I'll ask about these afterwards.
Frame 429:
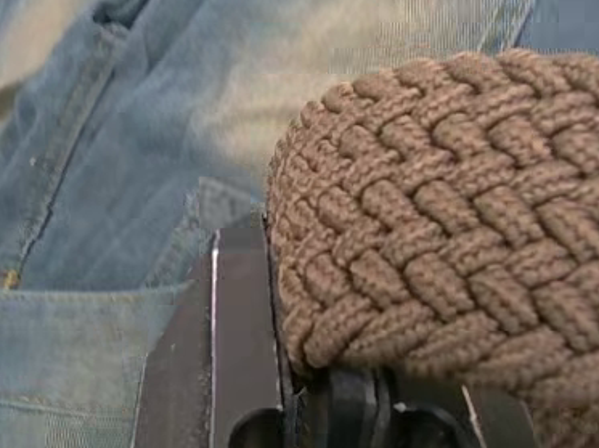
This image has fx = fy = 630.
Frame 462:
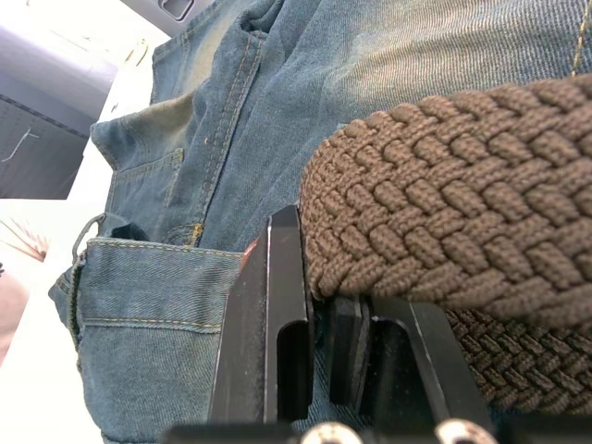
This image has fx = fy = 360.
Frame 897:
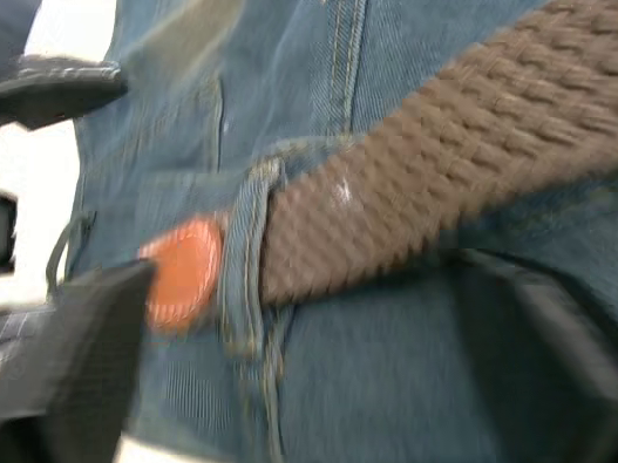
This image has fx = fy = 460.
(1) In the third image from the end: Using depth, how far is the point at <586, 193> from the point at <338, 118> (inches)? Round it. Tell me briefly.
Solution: Close to 1 inch.
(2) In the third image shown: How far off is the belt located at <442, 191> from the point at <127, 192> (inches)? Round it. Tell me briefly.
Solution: Roughly 8 inches.
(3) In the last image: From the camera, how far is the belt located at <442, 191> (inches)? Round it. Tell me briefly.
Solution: 4 inches, roughly.
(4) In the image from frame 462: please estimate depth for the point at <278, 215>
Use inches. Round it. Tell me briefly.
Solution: 3 inches or so.
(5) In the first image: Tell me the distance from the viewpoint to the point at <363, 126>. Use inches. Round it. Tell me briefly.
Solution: About 3 inches.
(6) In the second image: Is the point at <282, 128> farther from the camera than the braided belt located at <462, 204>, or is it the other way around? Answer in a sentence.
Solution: The more distant is the point at <282, 128>.
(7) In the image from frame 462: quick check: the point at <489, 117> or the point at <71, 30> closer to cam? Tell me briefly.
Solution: the point at <489, 117>
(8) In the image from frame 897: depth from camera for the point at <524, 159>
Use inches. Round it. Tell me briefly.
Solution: Somewhere near 3 inches.
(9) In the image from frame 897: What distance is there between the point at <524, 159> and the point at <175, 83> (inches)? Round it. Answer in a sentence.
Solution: It comes to 8 inches.
